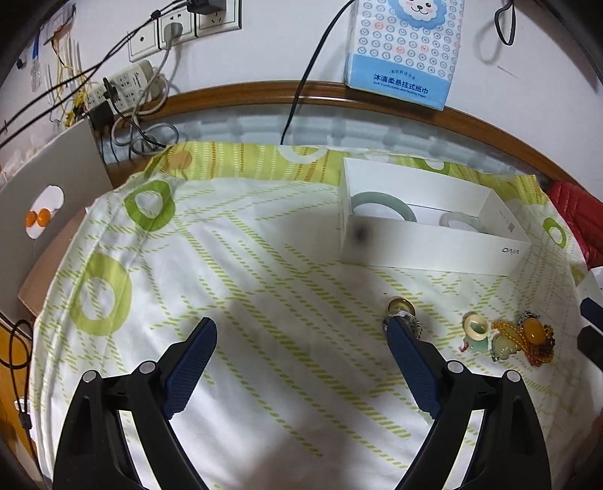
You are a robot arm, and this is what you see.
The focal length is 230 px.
(1) What's the distance from my viewpoint to pixel 477,225? Answer in centimeters. Return JSON.
Solution: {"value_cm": 21.7}
(2) Is distance camera to pixel 438,345 smaller than 5 cm? Return JSON.
Solution: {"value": false}
(3) How far is pixel 120,341 from where the picture was taken? Answer in centimeters. Return JSON.
Solution: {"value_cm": 12.0}
(4) Depth estimate for pixel 405,405, please. Answer in centimeters. Return JSON.
Solution: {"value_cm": 10.6}
(5) How far away does pixel 438,235 sit from the point where this was shot? Answer in centimeters. Return JSON.
Solution: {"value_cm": 14.5}
(6) Could you estimate how far pixel 194,270 is from the camera? Answer in centimeters. Return JSON.
Solution: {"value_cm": 16.5}
(7) Where along the depth axis is pixel 367,311, counting from the camera? Answer in centimeters. Return JSON.
Solution: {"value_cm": 14.9}
(8) what's the real distance pixel 438,345 to pixel 367,311
Answer in centimeters. Return JSON.
Solution: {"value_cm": 5.7}
